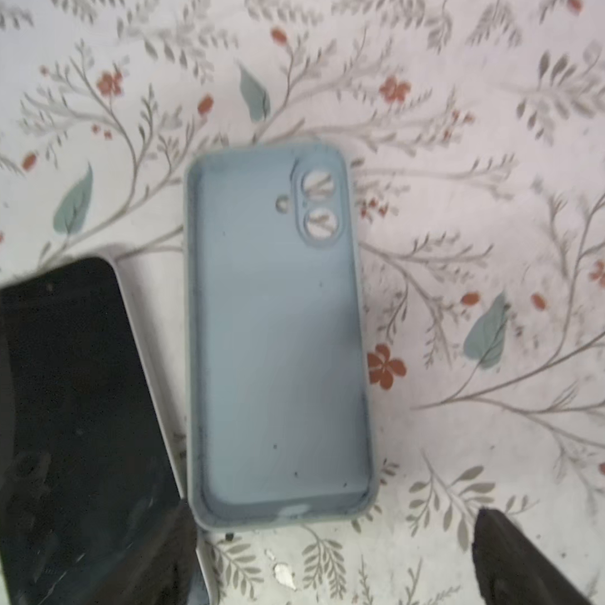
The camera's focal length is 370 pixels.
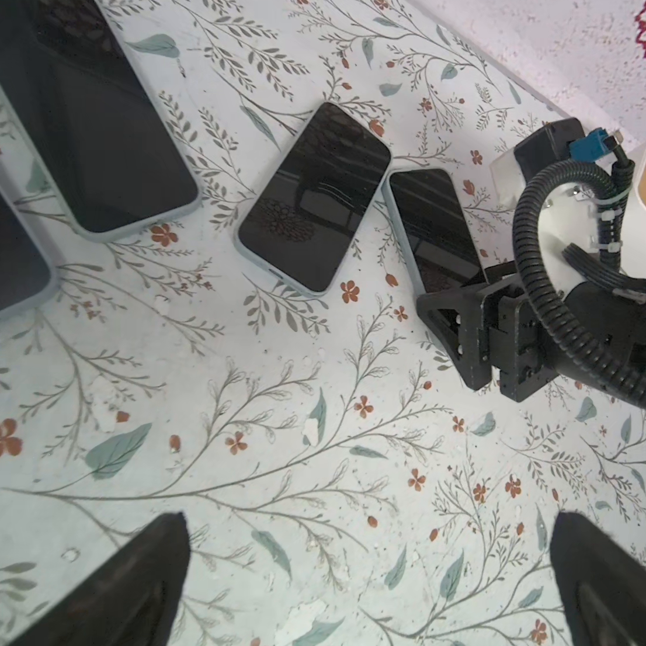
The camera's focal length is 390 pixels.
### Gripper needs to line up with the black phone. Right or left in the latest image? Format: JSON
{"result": "right"}

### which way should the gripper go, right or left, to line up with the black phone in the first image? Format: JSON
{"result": "left"}

